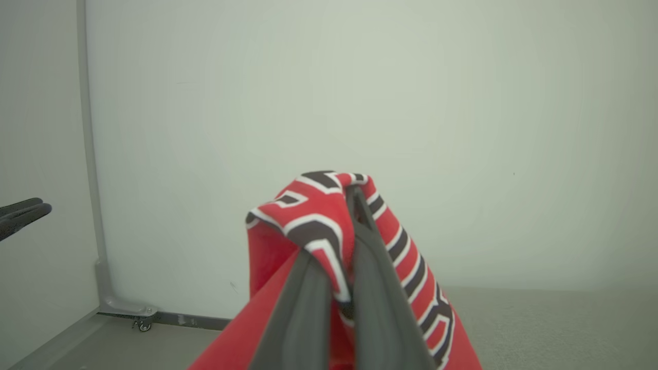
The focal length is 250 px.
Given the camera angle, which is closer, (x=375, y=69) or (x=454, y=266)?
(x=375, y=69)

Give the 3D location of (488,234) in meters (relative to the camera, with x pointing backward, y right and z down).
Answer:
(-0.751, 0.470, 0.088)

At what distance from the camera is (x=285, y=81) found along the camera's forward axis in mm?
726

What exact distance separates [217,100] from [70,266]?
0.72m

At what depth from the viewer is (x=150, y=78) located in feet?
2.53

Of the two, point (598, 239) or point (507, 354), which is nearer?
point (507, 354)

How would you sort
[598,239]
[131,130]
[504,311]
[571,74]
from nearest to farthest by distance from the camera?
[504,311] → [571,74] → [598,239] → [131,130]

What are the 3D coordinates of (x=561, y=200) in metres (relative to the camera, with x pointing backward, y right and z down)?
(-0.699, 0.650, -0.012)

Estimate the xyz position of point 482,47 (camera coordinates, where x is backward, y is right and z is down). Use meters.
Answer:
(-0.638, 0.390, -0.404)

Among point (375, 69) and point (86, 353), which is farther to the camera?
point (86, 353)

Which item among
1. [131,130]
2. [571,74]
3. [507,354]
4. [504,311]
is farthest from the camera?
[131,130]

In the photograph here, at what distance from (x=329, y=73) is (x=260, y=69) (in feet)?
0.66

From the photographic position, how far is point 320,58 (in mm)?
698

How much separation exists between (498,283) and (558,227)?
23.4cm

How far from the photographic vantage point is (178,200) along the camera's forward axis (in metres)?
0.85

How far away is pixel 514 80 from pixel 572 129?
0.679ft

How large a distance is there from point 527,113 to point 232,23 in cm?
84.6

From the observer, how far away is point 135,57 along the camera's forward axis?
76.2 cm

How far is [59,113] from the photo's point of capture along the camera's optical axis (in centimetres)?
74.2

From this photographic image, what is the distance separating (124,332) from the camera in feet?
2.92

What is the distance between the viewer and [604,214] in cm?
68.9

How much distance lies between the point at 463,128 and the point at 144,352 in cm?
120.8

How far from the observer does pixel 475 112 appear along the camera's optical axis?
68.0 cm
